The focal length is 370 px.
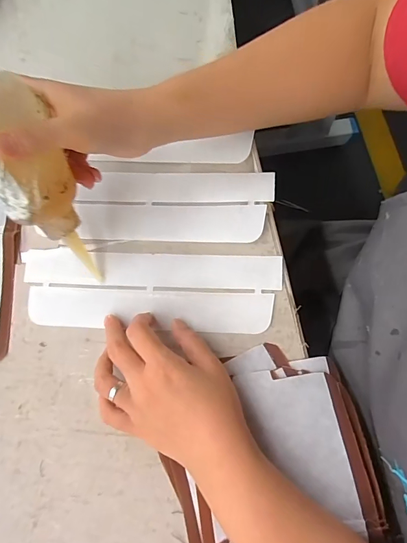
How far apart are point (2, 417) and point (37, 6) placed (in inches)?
17.42

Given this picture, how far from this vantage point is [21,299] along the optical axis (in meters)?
0.332

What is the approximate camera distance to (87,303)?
12.94 inches

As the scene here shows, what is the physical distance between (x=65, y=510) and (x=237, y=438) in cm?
15.6

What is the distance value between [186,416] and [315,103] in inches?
10.94

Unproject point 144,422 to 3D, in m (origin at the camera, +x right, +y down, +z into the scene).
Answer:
(-0.043, 0.110, 0.261)

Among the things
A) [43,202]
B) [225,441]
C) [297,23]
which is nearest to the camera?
[225,441]

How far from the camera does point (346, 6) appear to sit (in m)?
0.294

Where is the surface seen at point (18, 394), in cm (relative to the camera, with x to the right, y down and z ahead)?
(-15.6, 10.5, 30.9)

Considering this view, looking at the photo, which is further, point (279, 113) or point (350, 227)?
point (350, 227)

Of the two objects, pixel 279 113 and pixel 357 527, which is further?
pixel 279 113

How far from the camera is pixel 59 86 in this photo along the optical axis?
0.281 m

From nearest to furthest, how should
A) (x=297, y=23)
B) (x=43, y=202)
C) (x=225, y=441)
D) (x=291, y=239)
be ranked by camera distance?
1. (x=225, y=441)
2. (x=43, y=202)
3. (x=297, y=23)
4. (x=291, y=239)

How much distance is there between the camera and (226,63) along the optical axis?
0.301m

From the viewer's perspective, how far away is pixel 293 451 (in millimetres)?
268

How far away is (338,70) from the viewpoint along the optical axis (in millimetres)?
310

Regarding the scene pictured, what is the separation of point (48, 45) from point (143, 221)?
24.8 centimetres

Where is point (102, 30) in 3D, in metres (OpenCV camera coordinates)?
(-0.111, -0.265, 0.425)

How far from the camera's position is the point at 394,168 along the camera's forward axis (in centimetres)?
115.1

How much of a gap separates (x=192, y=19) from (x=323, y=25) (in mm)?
178

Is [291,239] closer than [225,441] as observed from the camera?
No

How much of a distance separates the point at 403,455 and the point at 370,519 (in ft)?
0.265

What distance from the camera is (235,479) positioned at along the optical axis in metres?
0.226
